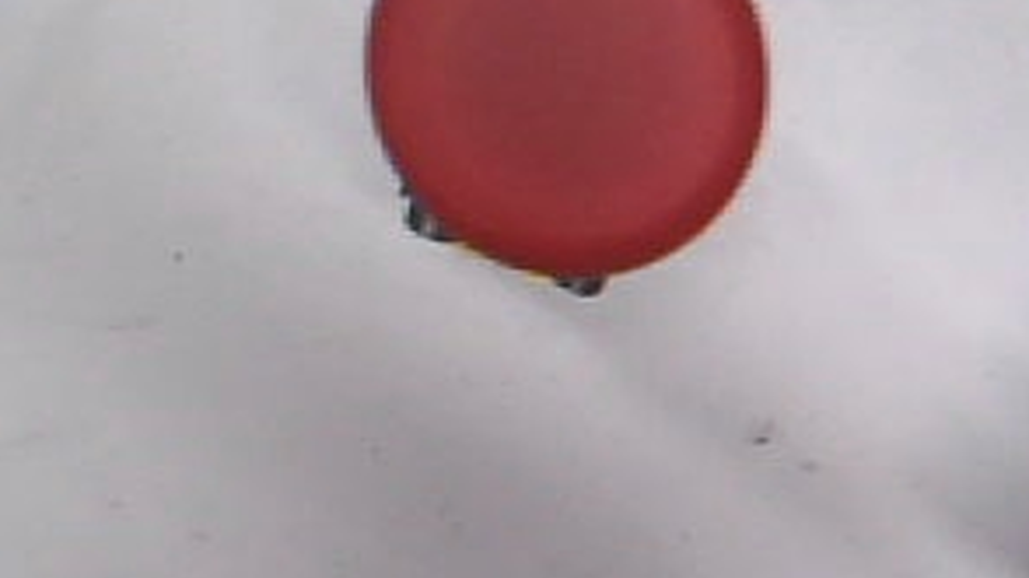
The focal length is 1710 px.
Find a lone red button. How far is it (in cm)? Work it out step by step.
Position in the image: (568, 68)
Endpoints: (377, 1), (760, 145)
Size in pixels = √((760 - 377)² + (145 - 1)²) = 409 px
Physical size ≈ 3.8 cm
Distance = focal length · physical size / size in pixels = 1710 · 3.8 / 409 = 15.9 cm
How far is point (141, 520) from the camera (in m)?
0.235
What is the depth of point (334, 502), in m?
0.238
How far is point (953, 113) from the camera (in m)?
0.242
